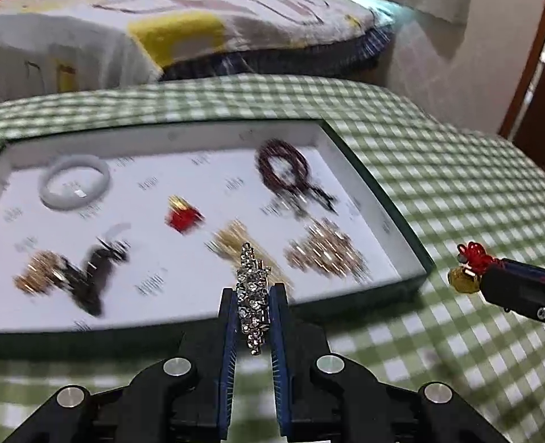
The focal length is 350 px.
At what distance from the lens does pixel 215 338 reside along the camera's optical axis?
9.0 centimetres

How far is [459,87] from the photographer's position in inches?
58.17

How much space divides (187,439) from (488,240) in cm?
34.6

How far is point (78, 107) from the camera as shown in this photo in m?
0.391

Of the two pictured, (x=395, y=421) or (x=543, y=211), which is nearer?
(x=395, y=421)

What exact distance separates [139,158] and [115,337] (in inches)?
7.97

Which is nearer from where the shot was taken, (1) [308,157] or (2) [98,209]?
(2) [98,209]

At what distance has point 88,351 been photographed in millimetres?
168

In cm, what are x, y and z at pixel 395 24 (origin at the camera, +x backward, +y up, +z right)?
(-146.9, 97.4, 63.0)

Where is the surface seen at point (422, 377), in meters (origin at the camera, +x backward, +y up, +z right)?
(-0.196, -0.102, 0.099)

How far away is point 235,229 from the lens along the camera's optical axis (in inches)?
9.91

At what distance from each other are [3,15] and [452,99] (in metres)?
1.941

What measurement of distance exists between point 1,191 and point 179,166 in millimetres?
177

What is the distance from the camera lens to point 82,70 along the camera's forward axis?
0.563 metres

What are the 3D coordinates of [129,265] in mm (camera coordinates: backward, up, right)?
(-226, -31, -98)

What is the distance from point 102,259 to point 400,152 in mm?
353

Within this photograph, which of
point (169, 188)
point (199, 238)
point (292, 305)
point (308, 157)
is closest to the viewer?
point (292, 305)

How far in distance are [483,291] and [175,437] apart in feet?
0.511

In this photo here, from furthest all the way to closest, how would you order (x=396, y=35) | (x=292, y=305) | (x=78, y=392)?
(x=396, y=35) → (x=292, y=305) → (x=78, y=392)

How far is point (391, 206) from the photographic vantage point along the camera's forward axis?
265 mm

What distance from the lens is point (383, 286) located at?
0.677 ft

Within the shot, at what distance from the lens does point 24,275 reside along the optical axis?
0.645 feet

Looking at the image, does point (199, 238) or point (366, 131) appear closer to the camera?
point (199, 238)
